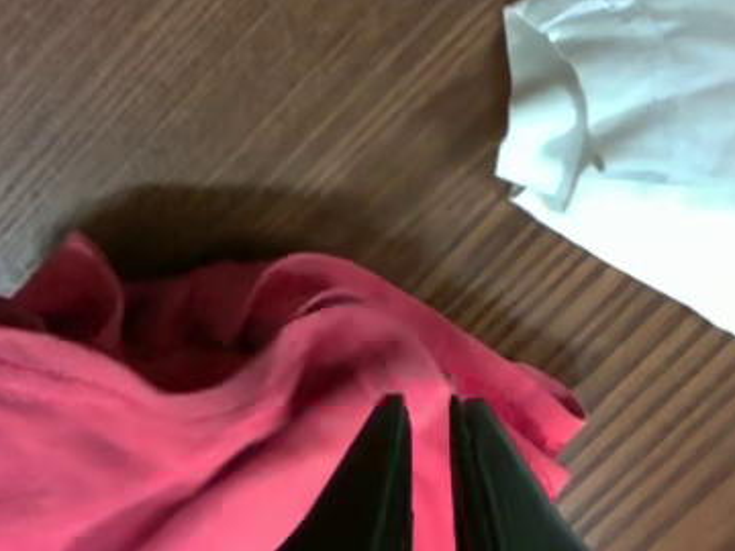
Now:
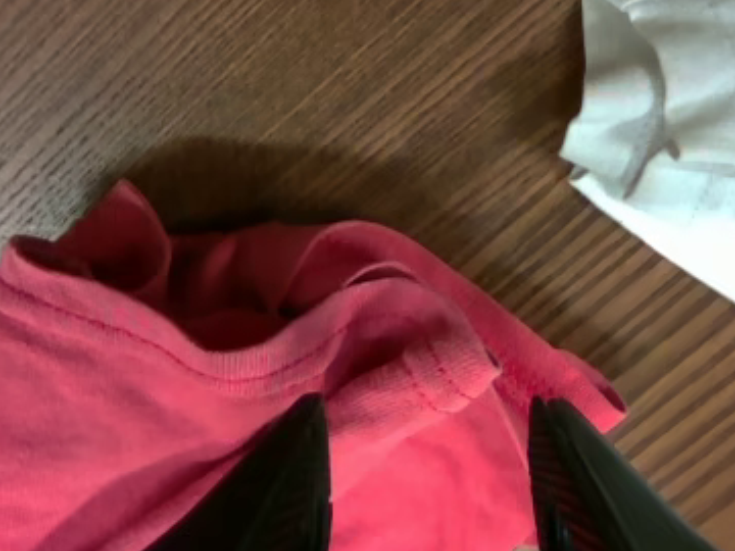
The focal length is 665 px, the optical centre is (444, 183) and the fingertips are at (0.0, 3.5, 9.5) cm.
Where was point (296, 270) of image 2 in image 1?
[249, 306]
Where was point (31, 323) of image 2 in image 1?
out of view
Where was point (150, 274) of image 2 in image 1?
[103, 322]
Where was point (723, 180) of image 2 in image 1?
[652, 187]
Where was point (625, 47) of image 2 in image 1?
[547, 68]
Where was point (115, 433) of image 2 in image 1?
[80, 482]
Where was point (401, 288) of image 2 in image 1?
[352, 315]
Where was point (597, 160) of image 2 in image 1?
[532, 177]
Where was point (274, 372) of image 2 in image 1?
[233, 408]
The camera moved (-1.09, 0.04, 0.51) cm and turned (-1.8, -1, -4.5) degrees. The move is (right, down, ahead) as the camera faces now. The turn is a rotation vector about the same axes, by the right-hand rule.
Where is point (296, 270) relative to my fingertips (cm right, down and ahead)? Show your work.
Same point in image 1: (249, 306)
Lens distortion: small
With the camera's turn undone = (249, 306) rotated by (1.8, 1, 4.5) degrees = (254, 269)
Shift in x = 254 - 296 = -42 px
Pixels from centre = 254 - 444 = -190 px
Depth = (focal length × move right - pixels from centre × move ahead) / shift = (665 × (-1.09) - (-190) × 0.51) / (-42) = (-724.85 - (-96.9)) / (-42) = -627.95 / (-42) = 15.0 cm
Right of the camera = (x - centre x) × depth / focal length = (296 - 444) × 15.0 / 665 = -3.3 cm
Down from the camera = (y - centre y) × depth / focal length = (270 - 183) × 15.0 / 665 = 2.0 cm
Offset = (right, down, depth) - fingertips = (-3.3, 2.0, 15.0) - (0.0, 3.5, 9.5) = (-3.3, -1.5, 5.5) cm
Would closing now pinch that exact spot? no
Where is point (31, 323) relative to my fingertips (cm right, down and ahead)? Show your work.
Same point in image 1: out of view, so can't triangulate
Estimated depth ≈ 13.0 cm
Right of the camera = (x - centre x) × depth / focal length = (31 - 444) × 13.0 / 665 = -8.1 cm
Down from the camera = (y - centre y) × depth / focal length = (323 - 183) × 13.0 / 665 = 2.7 cm
Offset = (right, down, depth) - fingertips = (-8.1, 2.7, 13.0) - (0.0, 3.5, 9.5) = (-8.1, -0.8, 3.5) cm
Would closing now pinch that exact spot? no
